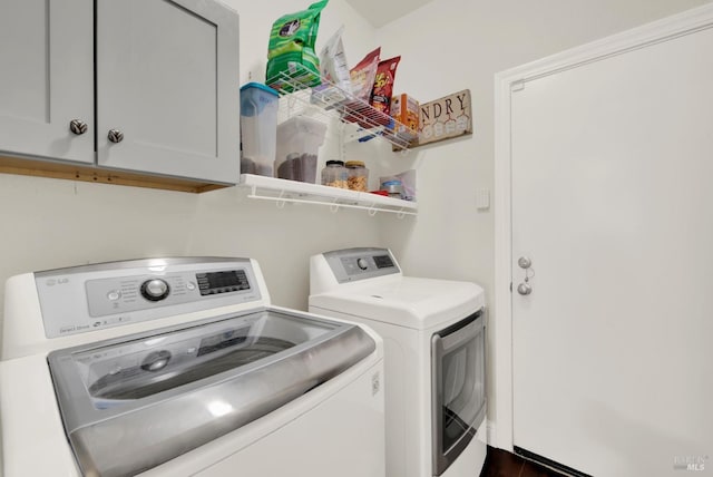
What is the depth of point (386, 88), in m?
1.839
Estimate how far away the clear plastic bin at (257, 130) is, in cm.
121.3
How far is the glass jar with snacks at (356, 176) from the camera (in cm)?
176.2
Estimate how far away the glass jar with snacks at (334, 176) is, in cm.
164.3
